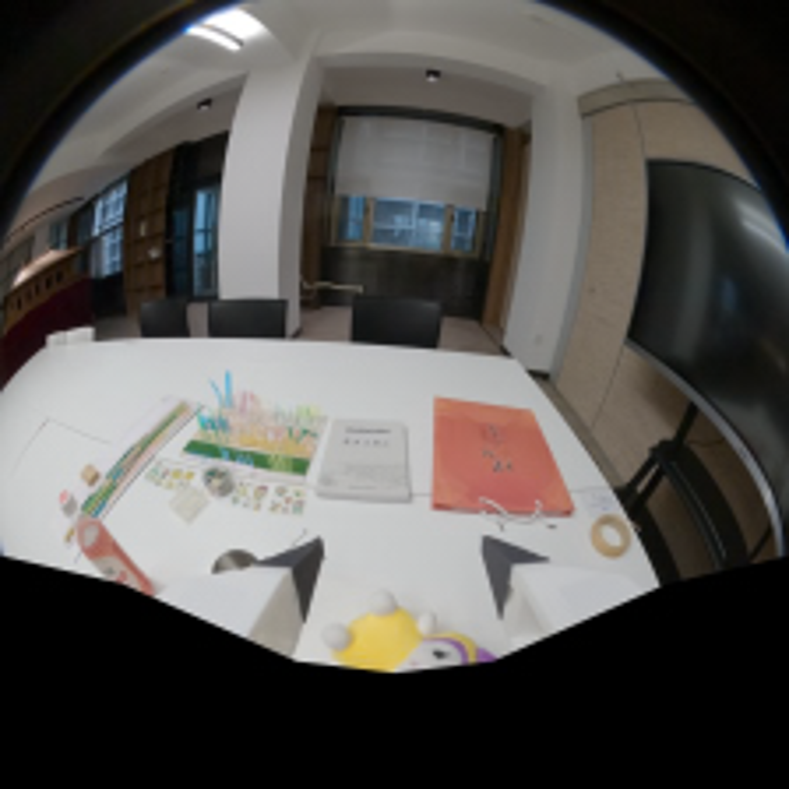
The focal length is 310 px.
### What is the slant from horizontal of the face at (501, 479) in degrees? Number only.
0

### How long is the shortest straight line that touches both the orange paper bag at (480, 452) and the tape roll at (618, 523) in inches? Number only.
2.1

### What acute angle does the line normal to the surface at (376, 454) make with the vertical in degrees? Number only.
1

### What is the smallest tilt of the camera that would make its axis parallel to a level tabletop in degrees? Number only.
30

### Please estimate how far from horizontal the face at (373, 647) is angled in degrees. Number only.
15

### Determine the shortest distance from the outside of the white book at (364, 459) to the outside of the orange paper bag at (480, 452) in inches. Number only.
1.7

